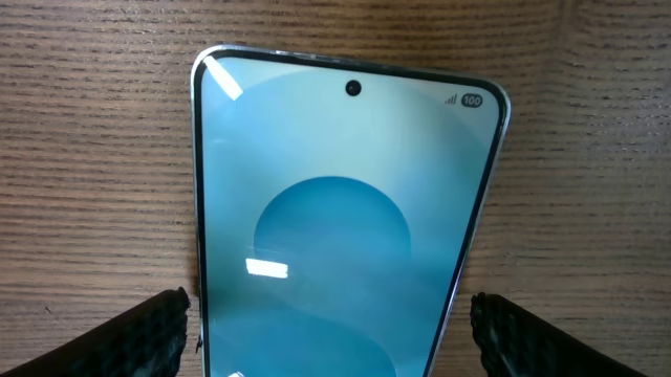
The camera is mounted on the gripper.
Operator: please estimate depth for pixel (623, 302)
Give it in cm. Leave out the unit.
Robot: 10.8
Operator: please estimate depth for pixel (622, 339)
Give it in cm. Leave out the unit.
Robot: 11.3
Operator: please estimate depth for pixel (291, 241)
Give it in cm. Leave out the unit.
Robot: 9.0
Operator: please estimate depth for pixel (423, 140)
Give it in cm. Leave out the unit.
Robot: 8.2
